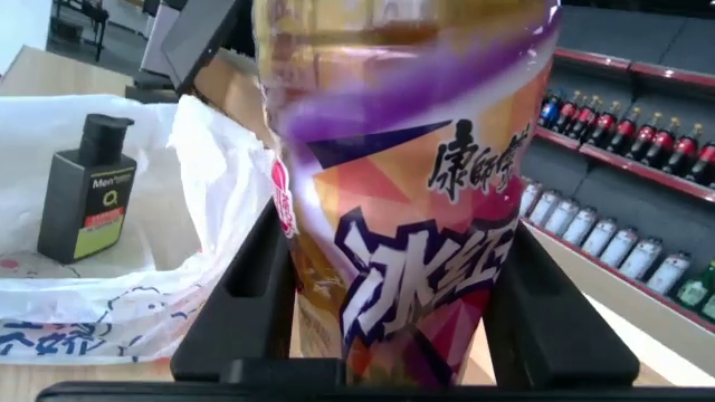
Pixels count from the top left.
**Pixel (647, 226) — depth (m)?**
1.490 m

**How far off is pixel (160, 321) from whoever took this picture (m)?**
0.270 m

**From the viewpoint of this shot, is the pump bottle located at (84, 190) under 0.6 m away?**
yes

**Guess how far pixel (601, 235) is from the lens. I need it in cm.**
145.3 cm

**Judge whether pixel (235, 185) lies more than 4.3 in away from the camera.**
yes

